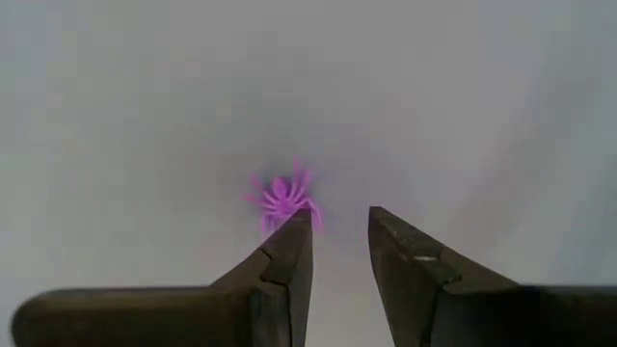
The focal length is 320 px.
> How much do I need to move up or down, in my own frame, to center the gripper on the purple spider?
up 0.2 cm
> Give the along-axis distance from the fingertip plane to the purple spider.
1.8 cm
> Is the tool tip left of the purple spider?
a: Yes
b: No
b
